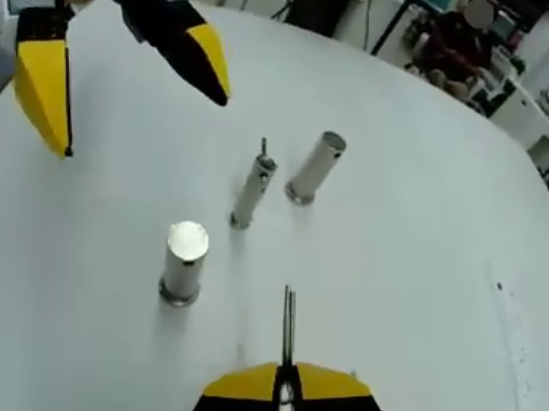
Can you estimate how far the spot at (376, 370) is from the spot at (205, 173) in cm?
About 20.1 centimetres, straight-line.
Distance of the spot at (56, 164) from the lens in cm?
It's roughly 19.6 centimetres from the lens.
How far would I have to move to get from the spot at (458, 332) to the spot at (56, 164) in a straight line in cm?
Around 38.1 centimetres.
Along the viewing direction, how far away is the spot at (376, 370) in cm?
Looks like 19.3 centimetres.
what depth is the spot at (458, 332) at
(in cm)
23.9 centimetres, roughly.
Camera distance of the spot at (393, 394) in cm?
18.5 centimetres.
